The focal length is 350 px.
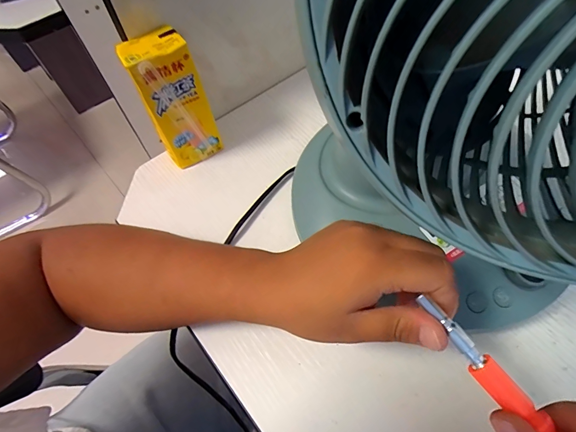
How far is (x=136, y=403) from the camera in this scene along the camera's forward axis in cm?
40.8

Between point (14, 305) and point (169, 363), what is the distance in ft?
0.794

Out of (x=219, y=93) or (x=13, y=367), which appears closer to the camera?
(x=13, y=367)

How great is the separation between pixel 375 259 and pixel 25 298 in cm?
24.3

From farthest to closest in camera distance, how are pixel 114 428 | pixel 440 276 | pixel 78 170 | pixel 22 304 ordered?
pixel 78 170, pixel 114 428, pixel 22 304, pixel 440 276

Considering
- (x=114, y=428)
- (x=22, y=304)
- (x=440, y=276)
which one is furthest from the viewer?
(x=114, y=428)

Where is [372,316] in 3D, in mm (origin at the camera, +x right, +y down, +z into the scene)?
(46, 56, 191)

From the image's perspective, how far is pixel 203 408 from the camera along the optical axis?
1.454ft

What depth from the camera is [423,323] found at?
18.1cm

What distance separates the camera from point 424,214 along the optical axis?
0.144 metres

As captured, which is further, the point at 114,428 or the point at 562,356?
the point at 114,428

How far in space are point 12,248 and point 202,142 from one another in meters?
0.193

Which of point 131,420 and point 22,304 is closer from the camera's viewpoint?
point 22,304

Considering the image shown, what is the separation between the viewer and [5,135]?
1.478 meters

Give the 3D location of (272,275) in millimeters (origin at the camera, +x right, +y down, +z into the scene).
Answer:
(-9, 36, 214)

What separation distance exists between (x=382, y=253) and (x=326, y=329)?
55mm

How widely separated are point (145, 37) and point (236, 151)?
14.1cm

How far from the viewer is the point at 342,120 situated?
0.134 meters

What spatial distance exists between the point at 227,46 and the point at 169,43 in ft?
0.307

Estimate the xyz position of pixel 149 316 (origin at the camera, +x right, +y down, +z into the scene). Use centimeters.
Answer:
(-10.2, 7.5, 25.7)

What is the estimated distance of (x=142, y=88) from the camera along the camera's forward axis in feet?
0.988

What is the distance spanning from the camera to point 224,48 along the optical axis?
1.233ft

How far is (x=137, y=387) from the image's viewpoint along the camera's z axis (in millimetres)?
422
